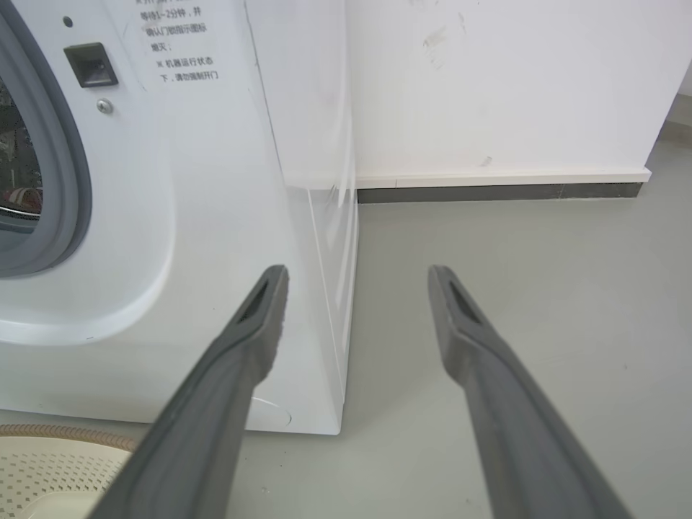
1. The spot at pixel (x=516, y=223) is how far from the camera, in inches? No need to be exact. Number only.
32
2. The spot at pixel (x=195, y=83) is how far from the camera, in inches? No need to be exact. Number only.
7
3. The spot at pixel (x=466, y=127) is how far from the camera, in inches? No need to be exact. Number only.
30
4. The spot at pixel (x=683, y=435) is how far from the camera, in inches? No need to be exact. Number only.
18
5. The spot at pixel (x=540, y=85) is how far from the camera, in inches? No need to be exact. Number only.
27
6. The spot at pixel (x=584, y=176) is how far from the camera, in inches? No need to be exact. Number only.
31
